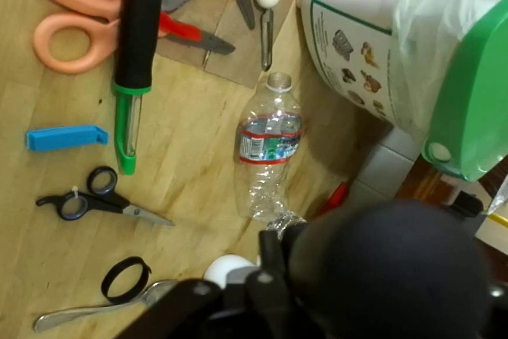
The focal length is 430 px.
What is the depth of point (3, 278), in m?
0.380
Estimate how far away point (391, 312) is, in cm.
7.3
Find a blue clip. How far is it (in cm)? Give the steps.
Position in the image: (54, 138)
Edges: (26, 141), (108, 133)
Size in the image = sqrt((108 - 26)^2 + (141 - 133)^2) = 82 px
Actual size: about 6.3 cm
Depth = focal length * actual size / size in the image = 430 * 6.3 / 82 = 33.0 cm
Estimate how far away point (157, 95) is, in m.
0.390
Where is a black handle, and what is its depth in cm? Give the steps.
Position in the image: (143, 33)
Edges: (119, 42), (156, 45)
Size in the image = sqrt((156 - 119)^2 + (45 - 42)^2) = 37 px
Actual size: about 2.7 cm
Depth = focal length * actual size / size in the image = 430 * 2.7 / 37 = 31.4 cm
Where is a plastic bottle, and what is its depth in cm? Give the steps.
Position in the image: (268, 133)
Edges: (236, 139), (295, 151)
Size in the image = sqrt((295 - 236)^2 + (151 - 139)^2) = 60 px
Actual size: about 7.1 cm
Depth = focal length * actual size / size in the image = 430 * 7.1 / 60 = 50.9 cm
